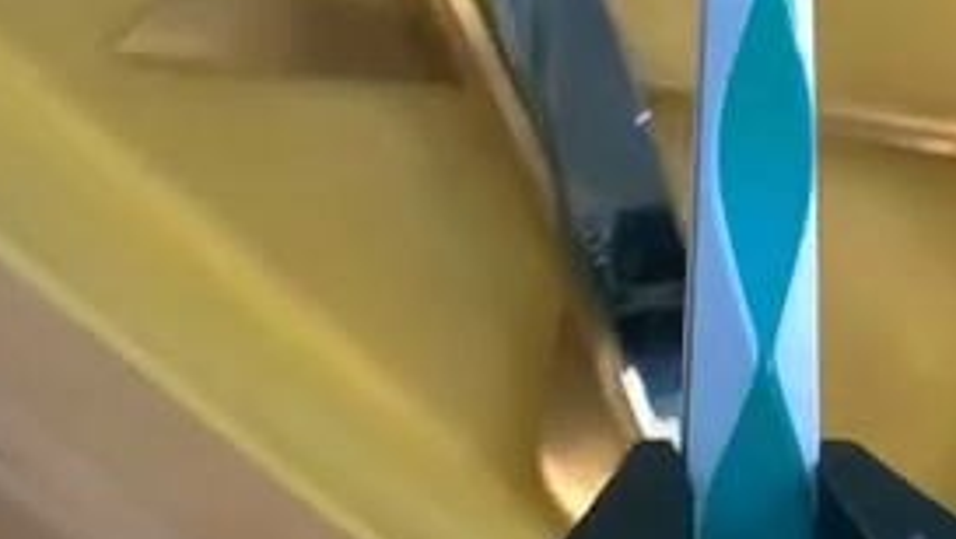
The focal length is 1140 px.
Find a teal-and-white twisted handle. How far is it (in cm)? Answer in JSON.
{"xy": [754, 271], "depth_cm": 10.1}
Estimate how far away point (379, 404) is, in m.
0.20
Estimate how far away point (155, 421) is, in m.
0.19
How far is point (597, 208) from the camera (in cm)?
19.0
